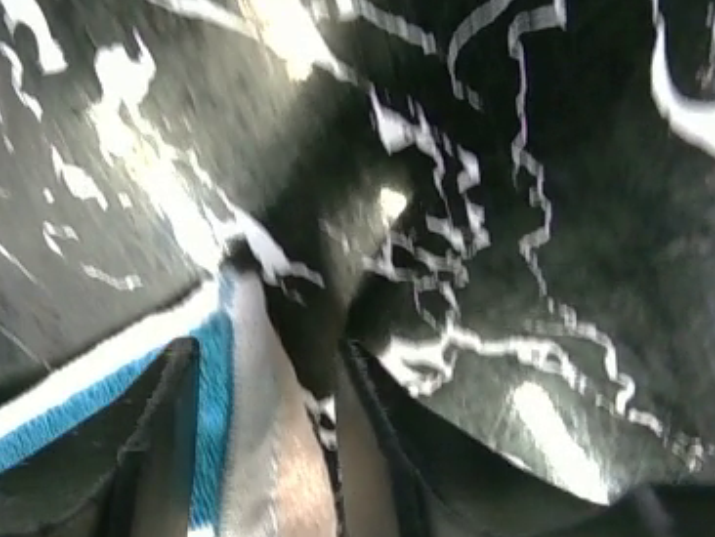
hey which is further back, the spot at 483,6 or the spot at 219,184
Answer: spot at 219,184
Depth to the spot at 526,459, please. (in centimeters) Just the number.
Answer: 16.4
How far back from the lens is the spot at 182,403 in centimeters? Just the number.
Answer: 11.4
Could you estimate how far the spot at 305,120 is from the camera in centimeters? Just the number.
Answer: 12.6
Is the spot at 444,24 nearer than 20 cm to the camera or not?
Answer: Yes.
Is the spot at 352,26 less than 6 cm away from where the picture was taken?
Answer: No.
How far is the spot at 352,26 located from the spot at 483,6 in centimeters? Just the number.
Answer: 1.9
